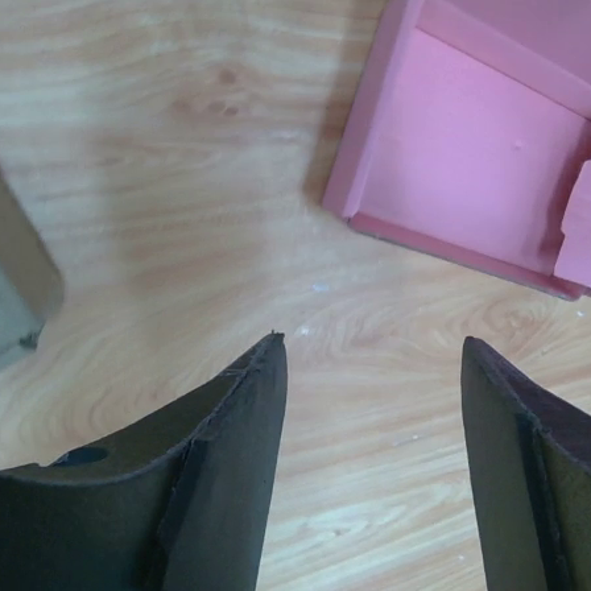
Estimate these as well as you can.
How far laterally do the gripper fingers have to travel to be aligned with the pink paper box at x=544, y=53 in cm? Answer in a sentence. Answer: That's 6.3 centimeters right.
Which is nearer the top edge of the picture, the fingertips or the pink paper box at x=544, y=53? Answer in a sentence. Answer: The pink paper box at x=544, y=53 is closer to the top edge than the fingertips.
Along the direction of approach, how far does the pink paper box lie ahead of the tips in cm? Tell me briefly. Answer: Roughly 12.0 centimeters.
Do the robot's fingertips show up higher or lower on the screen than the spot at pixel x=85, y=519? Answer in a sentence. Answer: The robot's fingertips are higher in the picture.
